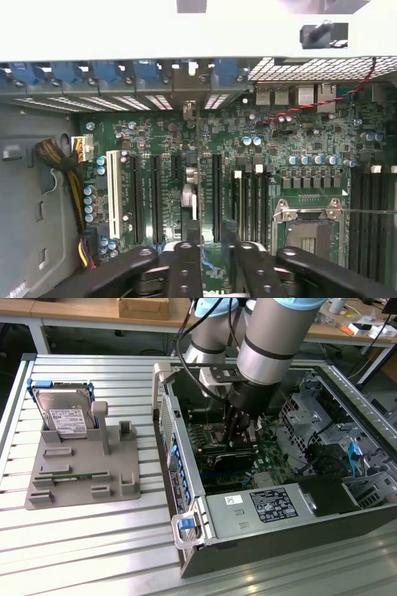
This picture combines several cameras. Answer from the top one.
Operator: please estimate depth for the motherboard located at (298, 136)
Answer in metres. Just the number.
Robot: 0.247
Operator: Tell me how far into the scene point (318, 149) sits, measured from the camera. Answer in metres. Just the number.
Robot: 0.248
Operator: dist point (48, 262) to the motherboard located at (298, 136) in metres? Just the number.
Robot: 0.253
